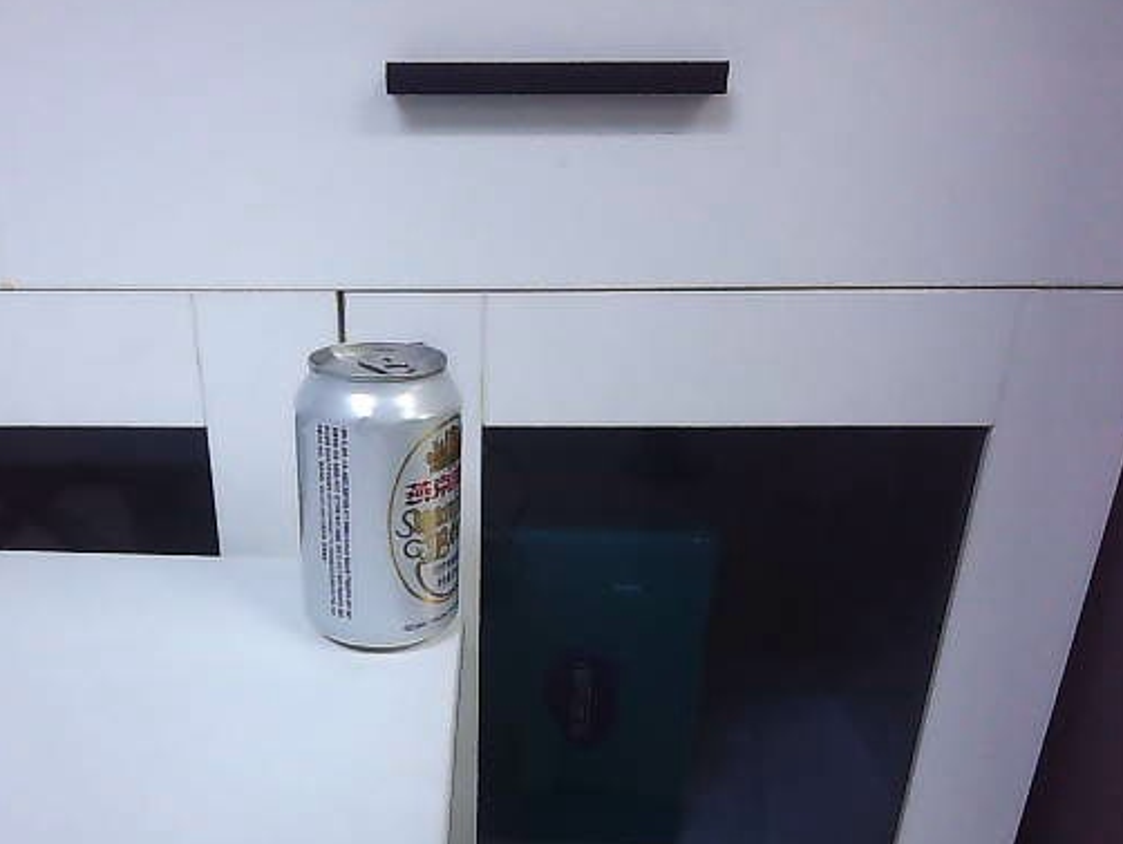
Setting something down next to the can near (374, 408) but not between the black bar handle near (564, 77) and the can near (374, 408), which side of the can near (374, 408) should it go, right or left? left
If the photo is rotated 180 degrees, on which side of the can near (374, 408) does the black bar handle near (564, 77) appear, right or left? left
